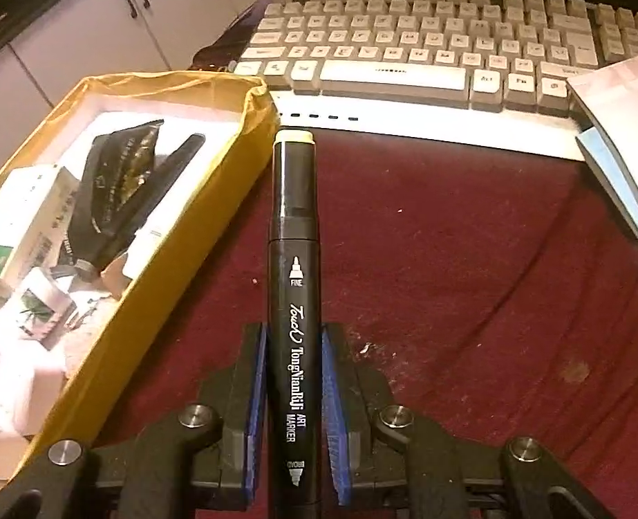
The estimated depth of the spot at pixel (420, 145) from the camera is 27 cm.
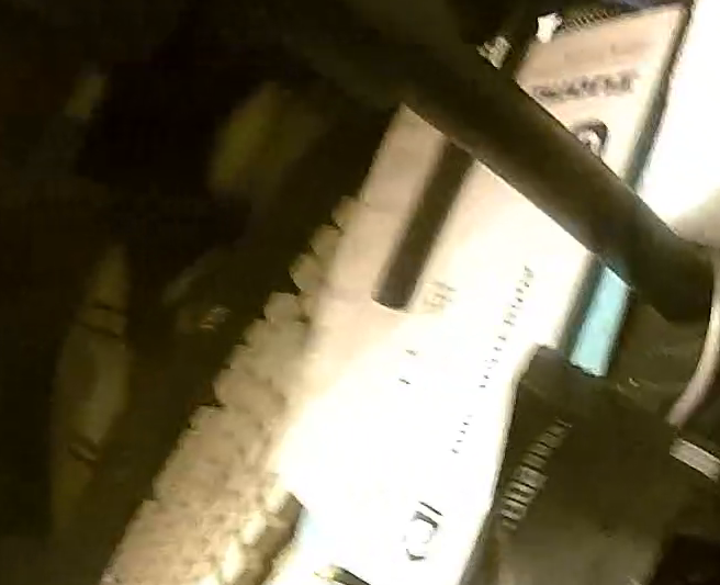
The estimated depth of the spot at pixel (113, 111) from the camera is 30 cm.
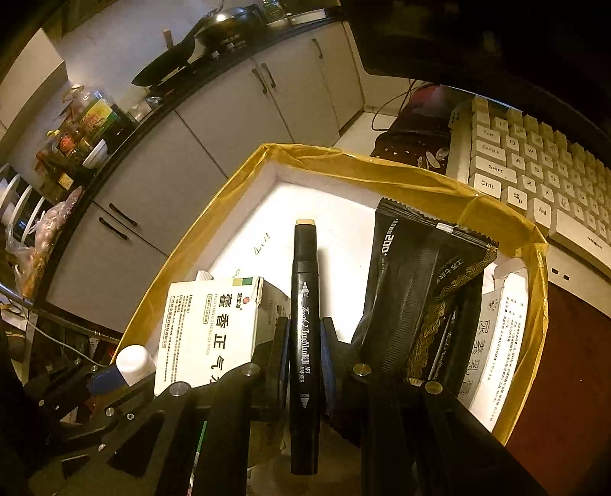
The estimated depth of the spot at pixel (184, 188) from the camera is 73 cm.
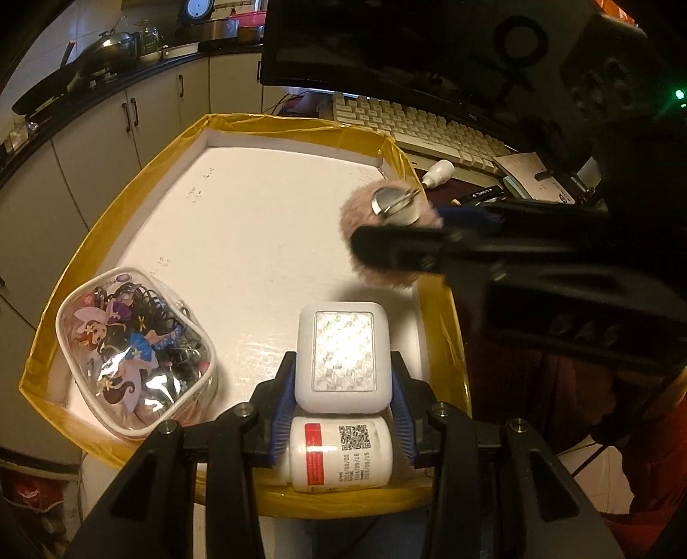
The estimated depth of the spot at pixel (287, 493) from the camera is 8 cm.
